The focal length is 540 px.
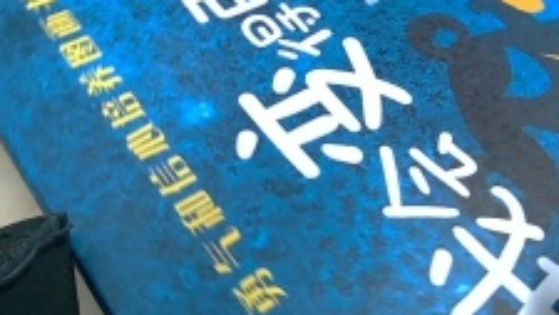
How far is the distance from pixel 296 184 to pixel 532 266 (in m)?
0.044

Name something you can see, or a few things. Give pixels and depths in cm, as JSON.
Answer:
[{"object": "blue book", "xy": [361, 147], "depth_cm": 10.4}]

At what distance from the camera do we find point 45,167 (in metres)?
0.095

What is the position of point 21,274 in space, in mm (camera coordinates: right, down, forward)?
(-33, 15, 69)

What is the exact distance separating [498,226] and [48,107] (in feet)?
0.281

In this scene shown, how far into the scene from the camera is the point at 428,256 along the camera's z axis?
0.092m

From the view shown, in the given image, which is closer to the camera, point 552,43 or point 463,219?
point 463,219

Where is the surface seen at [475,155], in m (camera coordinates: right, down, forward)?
(0.039, 0.000, 0.105)

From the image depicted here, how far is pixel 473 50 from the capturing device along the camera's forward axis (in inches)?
5.08

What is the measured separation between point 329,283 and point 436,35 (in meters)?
0.073

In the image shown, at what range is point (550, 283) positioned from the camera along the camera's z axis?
9.1 cm

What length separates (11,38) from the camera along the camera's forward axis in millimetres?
110

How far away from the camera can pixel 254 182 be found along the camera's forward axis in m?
0.097

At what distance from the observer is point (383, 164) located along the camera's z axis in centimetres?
10.2

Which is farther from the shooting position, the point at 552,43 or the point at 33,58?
the point at 552,43

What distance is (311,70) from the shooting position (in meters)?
0.116

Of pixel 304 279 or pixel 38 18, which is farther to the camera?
pixel 38 18

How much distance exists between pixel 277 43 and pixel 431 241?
0.055 meters
